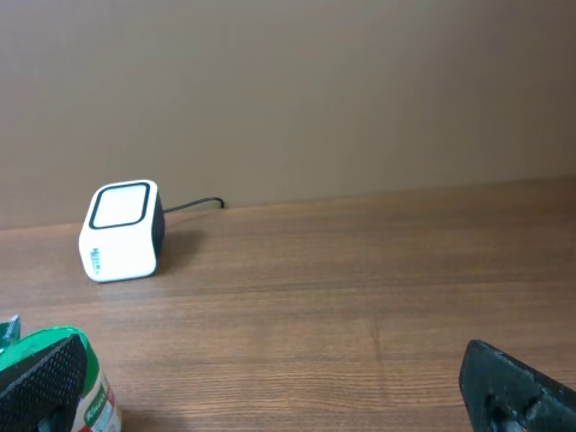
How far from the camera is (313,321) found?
383 millimetres

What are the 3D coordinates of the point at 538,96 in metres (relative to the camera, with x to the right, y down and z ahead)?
(0.364, -0.174, 0.576)

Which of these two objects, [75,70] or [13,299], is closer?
[13,299]

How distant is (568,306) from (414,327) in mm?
148

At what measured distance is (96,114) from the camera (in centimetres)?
57.7

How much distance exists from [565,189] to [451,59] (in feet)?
0.865

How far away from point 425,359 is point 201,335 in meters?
0.206

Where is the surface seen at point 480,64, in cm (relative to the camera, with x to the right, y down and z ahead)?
(27.1, -21.4, 55.4)

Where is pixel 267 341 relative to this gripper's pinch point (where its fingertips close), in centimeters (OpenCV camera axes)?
(-1.6, 8.2, 26.8)

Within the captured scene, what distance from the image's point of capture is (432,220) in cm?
54.5

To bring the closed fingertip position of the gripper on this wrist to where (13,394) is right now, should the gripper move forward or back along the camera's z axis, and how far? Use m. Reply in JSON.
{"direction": "back", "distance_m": 0.027}

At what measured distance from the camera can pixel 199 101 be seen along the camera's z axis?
571 mm

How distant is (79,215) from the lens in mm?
655

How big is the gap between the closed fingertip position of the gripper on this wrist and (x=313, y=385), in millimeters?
243

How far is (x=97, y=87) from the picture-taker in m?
0.559

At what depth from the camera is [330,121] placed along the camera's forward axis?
0.588m

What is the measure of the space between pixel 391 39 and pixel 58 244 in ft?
1.900

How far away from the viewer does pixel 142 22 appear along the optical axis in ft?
1.708

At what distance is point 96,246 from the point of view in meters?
0.458

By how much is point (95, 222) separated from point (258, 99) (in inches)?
11.17

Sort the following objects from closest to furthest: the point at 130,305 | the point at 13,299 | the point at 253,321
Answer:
the point at 253,321 < the point at 130,305 < the point at 13,299

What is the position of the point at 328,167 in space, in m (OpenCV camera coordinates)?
(0.063, -0.077, 0.621)

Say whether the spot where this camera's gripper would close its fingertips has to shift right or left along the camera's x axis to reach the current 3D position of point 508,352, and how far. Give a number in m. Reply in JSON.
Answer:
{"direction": "right", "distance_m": 0.187}

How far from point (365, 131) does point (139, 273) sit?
1.248ft

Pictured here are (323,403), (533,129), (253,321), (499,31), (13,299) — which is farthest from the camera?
(533,129)

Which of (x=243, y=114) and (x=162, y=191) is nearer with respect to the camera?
(x=243, y=114)
